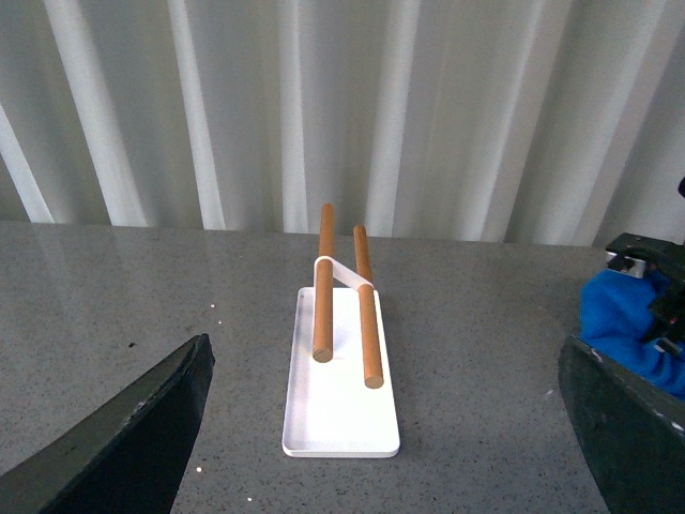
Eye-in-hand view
Prompt: Can you tell how far the bright blue microfibre towel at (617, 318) is from the camera (mm)?
Response: 414

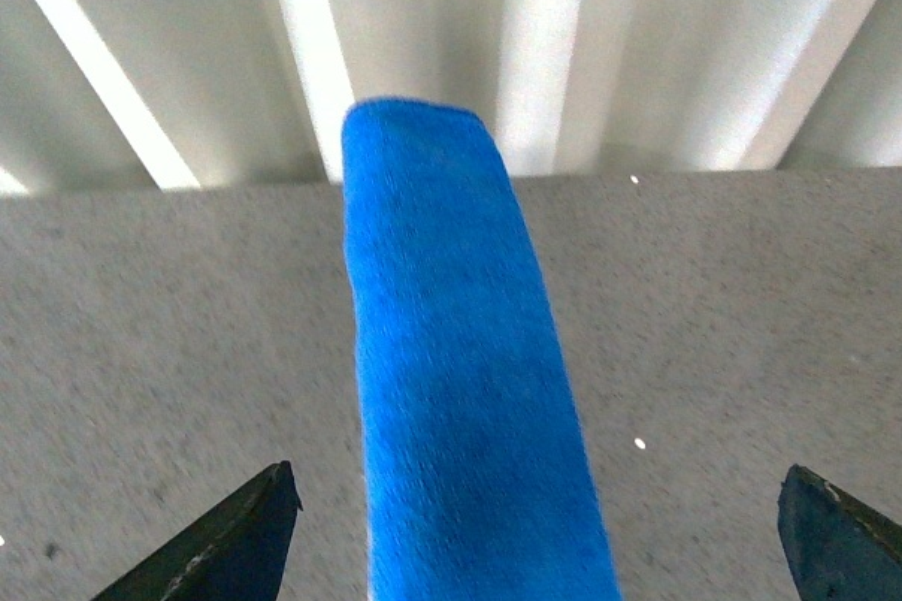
Prompt: Can you tell how far the bright blue microfibre towel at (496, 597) is from the camera (mm)?
Response: 180

